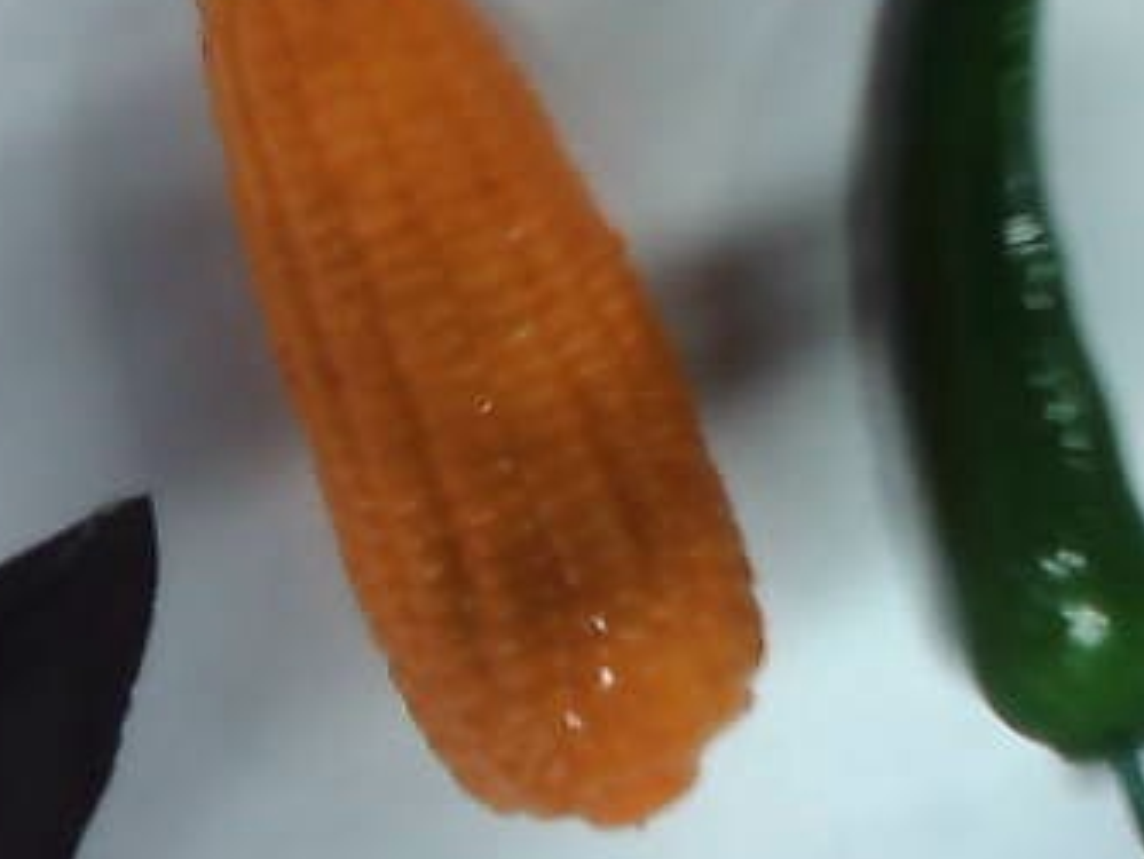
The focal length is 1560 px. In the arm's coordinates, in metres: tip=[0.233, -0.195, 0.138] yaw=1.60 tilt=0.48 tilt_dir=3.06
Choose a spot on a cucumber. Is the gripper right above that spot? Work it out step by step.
Cucumber: pixel (1011, 293)
Spot straight below the gripper: (663, 506)
Gap right in the image ≈ 0.050 m
Gap up in the image ≈ 0.029 m
Image right, in the arm's axes = (cos(yaw), sin(yaw)) = (cos(1.60), sin(1.60)) = (-0.029, 1.000)
Image up, in the arm's axes = (-sin(yaw), cos(yaw)) = (-1.000, -0.029)
Move = gap right × image right + gap up × image up = 0.050 × (-0.029, 1.000) + 0.029 × (-1.000, -0.029) = (-0.030, 0.049) m
Goal = tip + move = (0.233, -0.195) + (-0.030, 0.049) = (0.203, -0.146) m
Distance to move = √((-0.030)² + 0.049²) = 0.057 m
Lined up (within 0.02 m)? 0.057 ≥ 0.02, so no
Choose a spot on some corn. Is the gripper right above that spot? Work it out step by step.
Corn: pixel (482, 365)
Spot straight below the gripper: (663, 506)
Gap right in the image ≈ -0.022 m
Gap up in the image ≈ 0.018 m
Image right, in the arm's axes = (cos(yaw), sin(yaw)) = (cos(1.60), sin(1.60)) = (-0.029, 1.000)
Image up, in the arm's axes = (-sin(yaw), cos(yaw)) = (-1.000, -0.029)
Move = gap right × image right + gap up × image up = -0.022 × (-0.029, 1.000) + 0.018 × (-1.000, -0.029) = (-0.017, -0.023) m
Goal = tip + move = (0.233, -0.195) + (-0.017, -0.023) = (0.216, -0.218) m
Distance to move = √((-0.017)² + (-0.023)²) = 0.029 m
Lined up (within 0.02 m)? 0.029 ≥ 0.02, so no
